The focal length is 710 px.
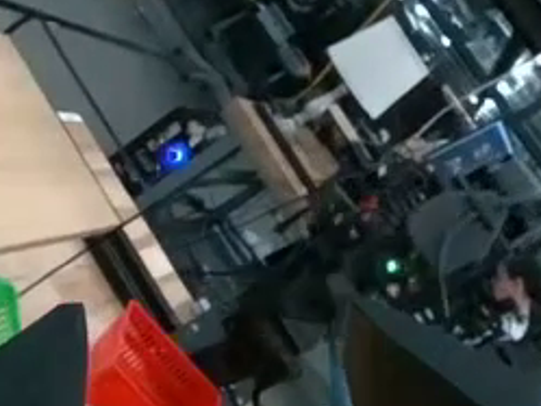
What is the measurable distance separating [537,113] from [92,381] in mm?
4365

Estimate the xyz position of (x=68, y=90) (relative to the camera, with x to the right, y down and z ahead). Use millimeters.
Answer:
(-908, -508, 3065)

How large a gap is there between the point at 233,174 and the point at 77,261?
209.3cm

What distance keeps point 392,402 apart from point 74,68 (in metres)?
3.364

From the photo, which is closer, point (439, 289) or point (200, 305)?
point (439, 289)

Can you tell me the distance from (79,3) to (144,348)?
3.710 meters

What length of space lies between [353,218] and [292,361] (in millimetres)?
180

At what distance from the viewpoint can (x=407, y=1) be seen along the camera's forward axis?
15.276 feet

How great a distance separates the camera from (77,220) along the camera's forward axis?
51.0 centimetres

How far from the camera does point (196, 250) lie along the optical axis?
2875 mm

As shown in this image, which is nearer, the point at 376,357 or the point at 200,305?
the point at 376,357

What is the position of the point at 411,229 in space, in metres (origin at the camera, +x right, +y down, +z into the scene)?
(0.116, 0.022, 0.626)

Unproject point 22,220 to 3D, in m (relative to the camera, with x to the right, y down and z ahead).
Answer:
(-0.162, 0.011, 0.443)

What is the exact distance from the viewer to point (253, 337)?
77.0 centimetres

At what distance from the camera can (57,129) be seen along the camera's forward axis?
1.858 ft

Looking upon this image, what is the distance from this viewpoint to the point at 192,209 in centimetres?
300.9

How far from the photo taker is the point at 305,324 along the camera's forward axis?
0.709 meters

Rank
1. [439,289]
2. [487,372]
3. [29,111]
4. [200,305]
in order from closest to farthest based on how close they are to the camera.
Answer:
[487,372]
[29,111]
[439,289]
[200,305]

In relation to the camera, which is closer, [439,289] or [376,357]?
[376,357]

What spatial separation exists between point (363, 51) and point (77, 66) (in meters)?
1.669

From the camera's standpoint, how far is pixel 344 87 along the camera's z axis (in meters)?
2.406

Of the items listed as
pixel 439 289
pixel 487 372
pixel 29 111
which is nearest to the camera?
pixel 487 372

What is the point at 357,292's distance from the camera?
0.677m
